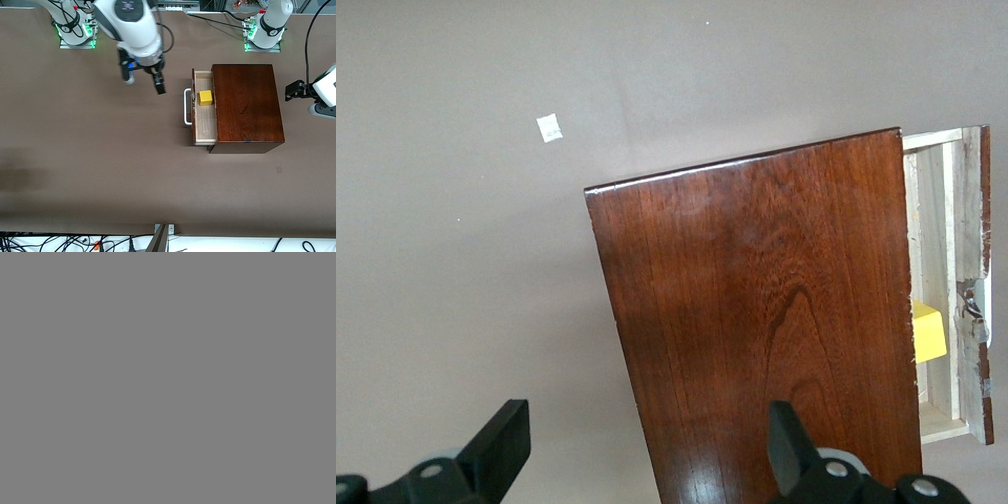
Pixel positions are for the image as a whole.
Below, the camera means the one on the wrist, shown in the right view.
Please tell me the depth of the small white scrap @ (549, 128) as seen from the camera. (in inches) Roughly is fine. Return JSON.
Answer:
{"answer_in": 20}
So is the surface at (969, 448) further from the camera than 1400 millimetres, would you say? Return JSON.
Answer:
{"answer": false}
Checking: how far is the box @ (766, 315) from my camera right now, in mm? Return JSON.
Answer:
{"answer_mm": 348}
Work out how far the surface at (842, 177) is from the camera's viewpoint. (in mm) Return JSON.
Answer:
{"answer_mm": 325}
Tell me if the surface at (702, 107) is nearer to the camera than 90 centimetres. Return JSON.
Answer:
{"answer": true}
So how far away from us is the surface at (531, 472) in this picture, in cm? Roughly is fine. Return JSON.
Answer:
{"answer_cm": 60}
